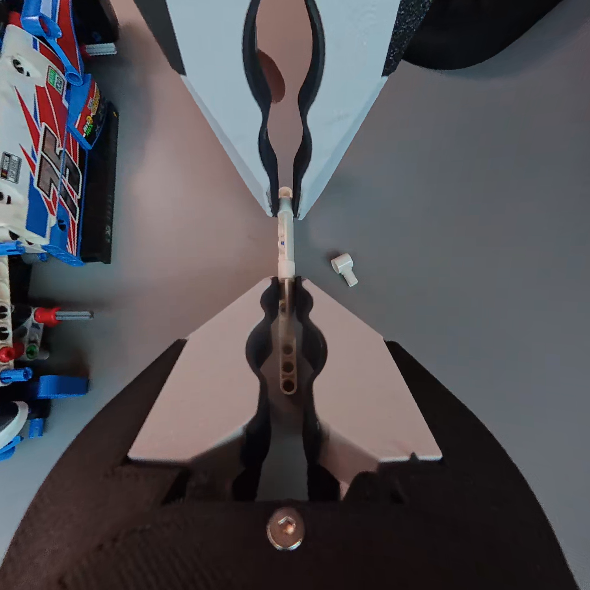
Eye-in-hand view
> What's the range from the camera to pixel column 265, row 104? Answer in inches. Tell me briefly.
Somewhere near 4.2 inches.
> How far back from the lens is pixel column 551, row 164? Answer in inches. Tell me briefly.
Roughly 7.1 inches from the viewpoint.
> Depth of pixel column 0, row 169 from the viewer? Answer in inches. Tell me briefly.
Maybe 4.9 inches.
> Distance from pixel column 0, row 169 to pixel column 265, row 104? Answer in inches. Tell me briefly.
Roughly 4.2 inches.
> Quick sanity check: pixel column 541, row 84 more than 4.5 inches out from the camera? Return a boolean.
True
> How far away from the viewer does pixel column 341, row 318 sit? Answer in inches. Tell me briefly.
Maybe 4.1 inches.
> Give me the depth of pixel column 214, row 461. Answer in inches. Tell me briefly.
It's 2.5 inches away.
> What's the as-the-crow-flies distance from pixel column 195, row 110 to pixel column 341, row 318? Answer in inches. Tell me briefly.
Straight line: 6.4 inches.
